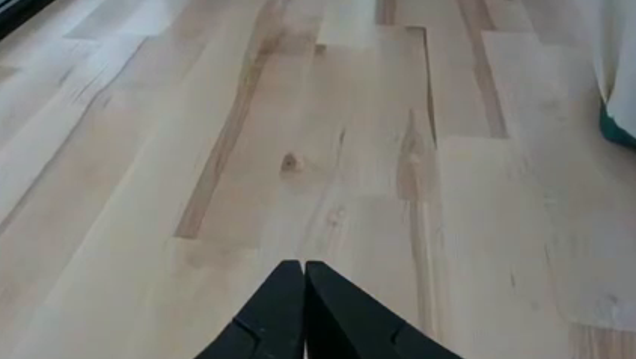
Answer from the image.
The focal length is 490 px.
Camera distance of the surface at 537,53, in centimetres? 35.4
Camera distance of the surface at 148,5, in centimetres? 39.8
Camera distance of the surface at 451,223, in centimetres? 23.5
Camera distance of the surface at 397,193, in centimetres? 24.7
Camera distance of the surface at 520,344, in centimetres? 19.1
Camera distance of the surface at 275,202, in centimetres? 23.8
